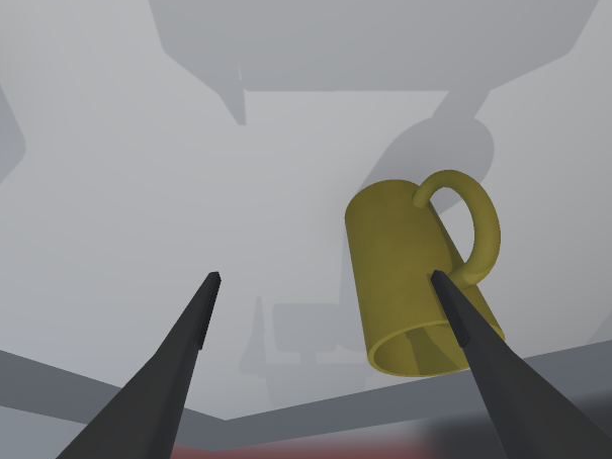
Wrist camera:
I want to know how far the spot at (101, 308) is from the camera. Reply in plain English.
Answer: The depth is 31.5cm.
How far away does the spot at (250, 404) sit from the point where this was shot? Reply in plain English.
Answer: Roughly 55.8cm from the viewpoint.
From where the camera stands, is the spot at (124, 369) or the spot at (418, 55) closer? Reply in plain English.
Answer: It's the spot at (418, 55).
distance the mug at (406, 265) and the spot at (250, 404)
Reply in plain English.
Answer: About 55.4cm, straight-line.
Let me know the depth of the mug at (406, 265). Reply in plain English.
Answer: About 14.6cm from the camera.
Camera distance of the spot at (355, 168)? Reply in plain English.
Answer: Its depth is about 19.6cm.
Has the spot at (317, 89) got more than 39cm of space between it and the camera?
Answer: nope
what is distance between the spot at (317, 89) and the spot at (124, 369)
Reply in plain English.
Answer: Somewhere around 49.4cm.
